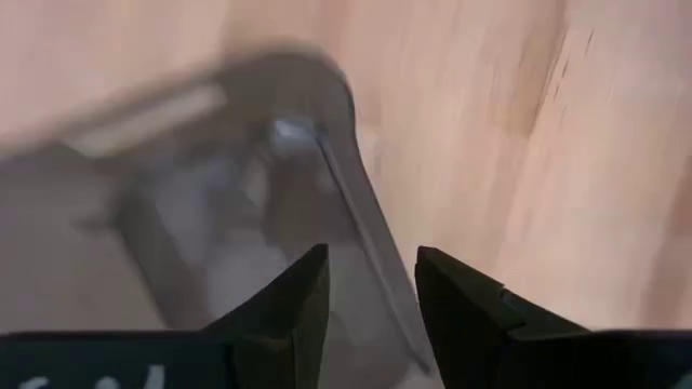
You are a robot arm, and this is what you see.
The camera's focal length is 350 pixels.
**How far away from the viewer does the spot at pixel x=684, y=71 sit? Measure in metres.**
It's 0.218 m away.

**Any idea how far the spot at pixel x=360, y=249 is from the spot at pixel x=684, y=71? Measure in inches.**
Around 9.1 in, point to point.

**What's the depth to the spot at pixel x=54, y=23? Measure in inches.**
I'd say 6.6 in.

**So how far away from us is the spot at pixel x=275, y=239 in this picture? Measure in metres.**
0.192 m.

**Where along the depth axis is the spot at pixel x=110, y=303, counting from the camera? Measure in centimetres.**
18.5 cm.

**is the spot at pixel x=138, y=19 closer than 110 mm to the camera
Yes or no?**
No.

